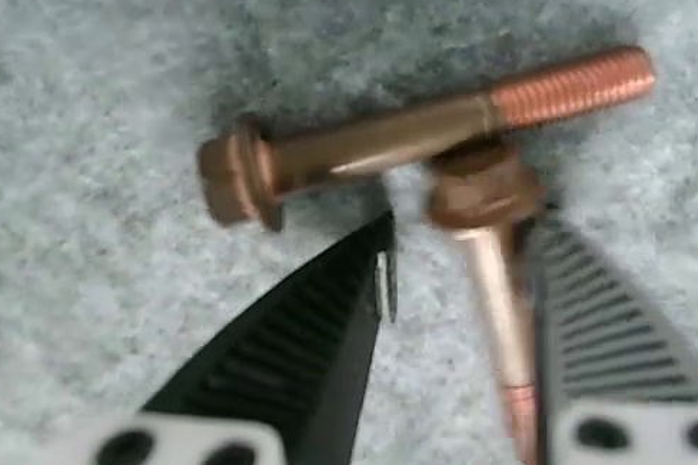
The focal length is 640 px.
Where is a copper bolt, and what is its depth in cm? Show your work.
Location: (246, 169)
Edge pixels: (204, 182), (575, 115)
Size in pixels = sqrt((575 - 204)^2 + (182 - 115)^2) = 377 px
Real size: about 6.0 cm
Distance = focal length * real size / size in pixels = 640 * 6.0 / 377 = 10.2 cm
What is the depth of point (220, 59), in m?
0.103
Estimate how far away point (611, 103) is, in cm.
10.7
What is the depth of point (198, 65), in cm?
10.4
